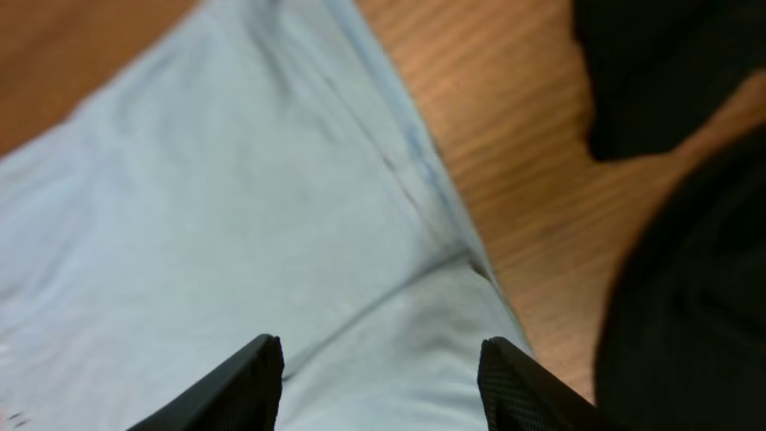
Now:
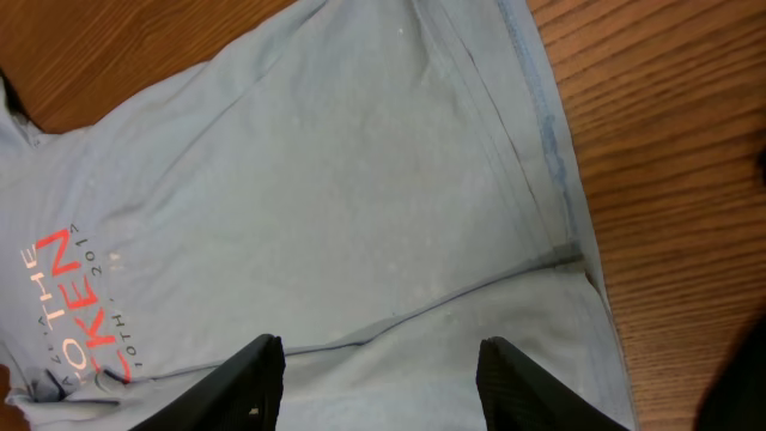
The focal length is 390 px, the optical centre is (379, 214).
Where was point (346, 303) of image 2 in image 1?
hidden
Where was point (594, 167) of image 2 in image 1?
[460, 166]
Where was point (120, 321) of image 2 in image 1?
[16, 421]
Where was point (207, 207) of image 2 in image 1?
[97, 273]
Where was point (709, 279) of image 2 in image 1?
[574, 248]
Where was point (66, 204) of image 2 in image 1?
out of view
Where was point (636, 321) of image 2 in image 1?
[526, 299]
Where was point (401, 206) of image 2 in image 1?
[295, 235]
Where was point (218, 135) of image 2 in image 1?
[93, 196]
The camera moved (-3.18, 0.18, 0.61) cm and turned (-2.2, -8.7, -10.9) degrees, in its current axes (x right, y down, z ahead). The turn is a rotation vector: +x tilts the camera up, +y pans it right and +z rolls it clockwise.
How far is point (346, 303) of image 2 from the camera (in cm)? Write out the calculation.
Match in image 1: hidden, so can't triangulate
Depth ≈ 29.0 cm
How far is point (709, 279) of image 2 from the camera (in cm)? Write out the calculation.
Match in image 1: (574, 248)
Lens distortion: small
With the camera's turn undone = (574, 248) rotated by (2.2, 8.7, 10.9) degrees = (643, 281)
Shift in x = 643 - 709 = -66 px
Pixels from centre = 643 - 379 = 264 px
Depth = (focal length × move right - pixels from centre × move ahead) / shift = (390 × (-3.18) - 264 × 0.61) / (-66) = (-1240.2 - 161.04) / (-66) = -1401.24 / (-66) = 21.2 cm
